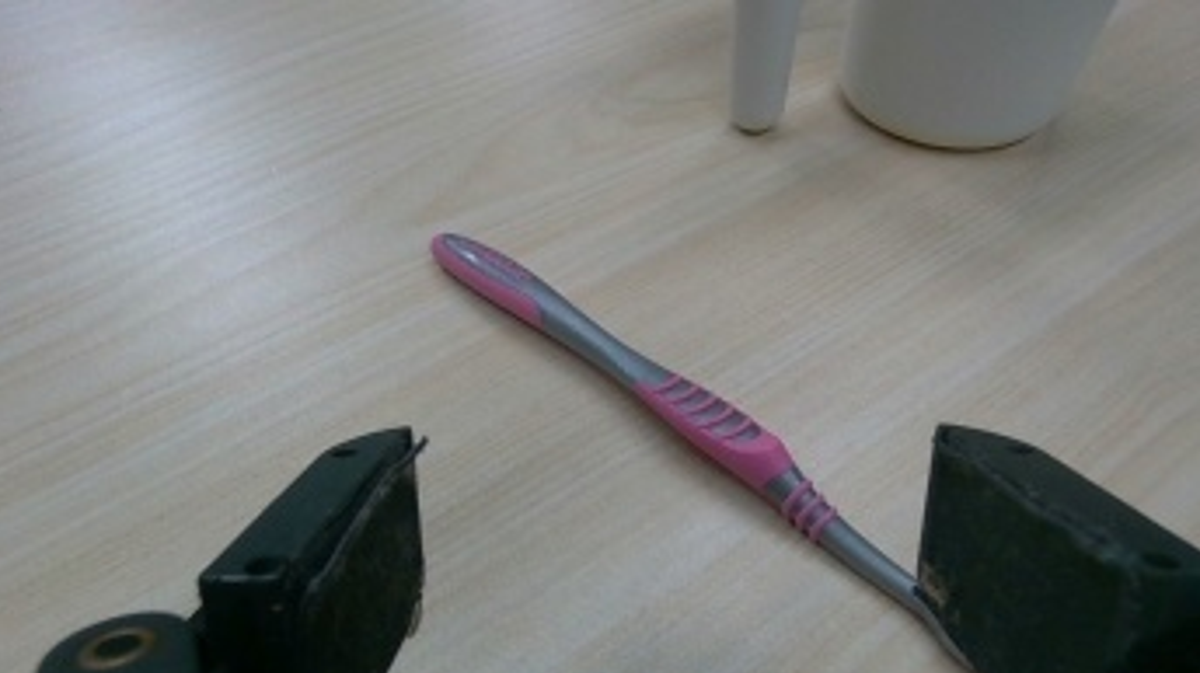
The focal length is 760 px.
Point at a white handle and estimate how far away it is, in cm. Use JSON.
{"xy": [755, 61], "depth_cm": 22.1}
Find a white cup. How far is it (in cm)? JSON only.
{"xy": [961, 74], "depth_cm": 21.4}
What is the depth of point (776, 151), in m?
0.237
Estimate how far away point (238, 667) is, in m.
0.066
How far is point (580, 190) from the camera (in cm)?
22.8
